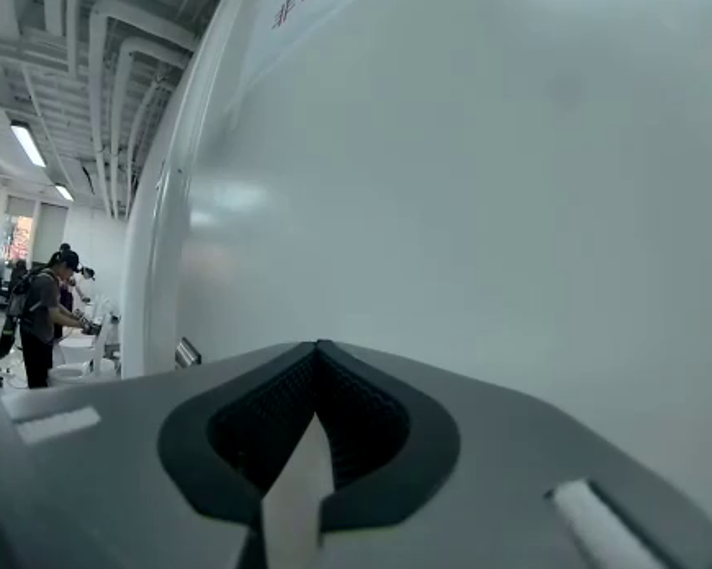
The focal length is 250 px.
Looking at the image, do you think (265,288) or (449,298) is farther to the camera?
(265,288)

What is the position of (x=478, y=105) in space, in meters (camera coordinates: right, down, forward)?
(0.044, -0.057, 0.066)

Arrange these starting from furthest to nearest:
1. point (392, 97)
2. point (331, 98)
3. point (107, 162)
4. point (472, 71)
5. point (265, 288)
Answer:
point (107, 162) > point (265, 288) > point (331, 98) > point (392, 97) > point (472, 71)

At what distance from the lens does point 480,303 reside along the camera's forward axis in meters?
0.073

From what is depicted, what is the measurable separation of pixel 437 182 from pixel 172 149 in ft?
1.523

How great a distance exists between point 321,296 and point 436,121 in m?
0.087

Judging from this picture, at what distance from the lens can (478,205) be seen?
2.78 inches

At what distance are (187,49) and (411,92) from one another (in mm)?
1382

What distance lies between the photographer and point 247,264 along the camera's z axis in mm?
161

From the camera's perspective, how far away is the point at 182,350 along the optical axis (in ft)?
0.819

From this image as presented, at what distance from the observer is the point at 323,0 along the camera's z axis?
0.109m

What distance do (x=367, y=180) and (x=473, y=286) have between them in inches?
2.28

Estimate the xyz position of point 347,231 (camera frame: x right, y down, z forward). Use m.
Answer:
(-0.003, -0.023, 0.104)

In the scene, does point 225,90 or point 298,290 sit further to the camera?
point 225,90

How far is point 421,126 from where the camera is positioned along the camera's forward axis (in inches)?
3.12

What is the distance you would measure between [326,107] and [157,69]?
4.707 ft

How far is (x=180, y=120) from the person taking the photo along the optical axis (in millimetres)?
311

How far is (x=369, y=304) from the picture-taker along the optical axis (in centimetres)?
9.8

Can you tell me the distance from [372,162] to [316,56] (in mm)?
102

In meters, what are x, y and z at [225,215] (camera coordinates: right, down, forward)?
(-0.115, -0.058, 0.191)

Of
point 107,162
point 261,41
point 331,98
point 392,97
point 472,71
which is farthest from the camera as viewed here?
point 107,162

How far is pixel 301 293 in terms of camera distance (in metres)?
0.123

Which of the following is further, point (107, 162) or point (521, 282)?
point (107, 162)
